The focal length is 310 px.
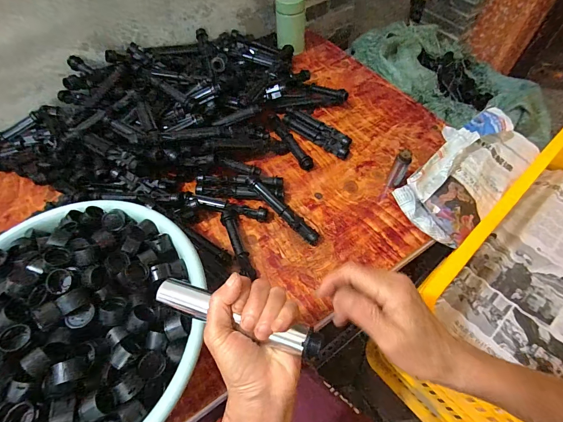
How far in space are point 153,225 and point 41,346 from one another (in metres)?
0.165

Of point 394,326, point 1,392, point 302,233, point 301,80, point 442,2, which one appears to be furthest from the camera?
point 442,2

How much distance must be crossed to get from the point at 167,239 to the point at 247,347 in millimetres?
193

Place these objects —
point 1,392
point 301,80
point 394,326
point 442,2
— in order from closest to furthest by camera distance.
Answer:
point 394,326
point 1,392
point 301,80
point 442,2

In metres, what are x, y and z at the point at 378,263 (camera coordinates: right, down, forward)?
(0.144, 0.078, 0.466)

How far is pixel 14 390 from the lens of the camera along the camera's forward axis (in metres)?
0.278

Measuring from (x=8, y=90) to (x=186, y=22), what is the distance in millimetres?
356

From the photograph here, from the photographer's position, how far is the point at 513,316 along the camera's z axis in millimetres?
512

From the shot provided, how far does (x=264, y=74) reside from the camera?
2.035 feet

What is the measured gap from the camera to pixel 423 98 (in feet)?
2.374

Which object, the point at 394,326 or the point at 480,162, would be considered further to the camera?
the point at 480,162

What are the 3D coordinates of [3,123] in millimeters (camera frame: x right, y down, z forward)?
(-532, -167, 605)

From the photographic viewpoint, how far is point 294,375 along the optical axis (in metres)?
0.250

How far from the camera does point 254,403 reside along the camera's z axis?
0.771 feet

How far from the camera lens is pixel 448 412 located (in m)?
0.456

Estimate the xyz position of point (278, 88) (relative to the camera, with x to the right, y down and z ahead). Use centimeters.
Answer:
(-0.5, -23.0, 58.9)

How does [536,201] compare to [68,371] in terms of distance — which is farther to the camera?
[536,201]

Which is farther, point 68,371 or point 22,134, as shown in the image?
point 22,134

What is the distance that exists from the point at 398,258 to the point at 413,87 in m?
0.469

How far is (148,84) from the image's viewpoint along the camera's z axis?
1.901 ft

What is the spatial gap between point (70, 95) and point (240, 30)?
1.280 feet

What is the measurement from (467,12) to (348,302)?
67.01 inches

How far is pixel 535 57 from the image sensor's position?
57.38 inches
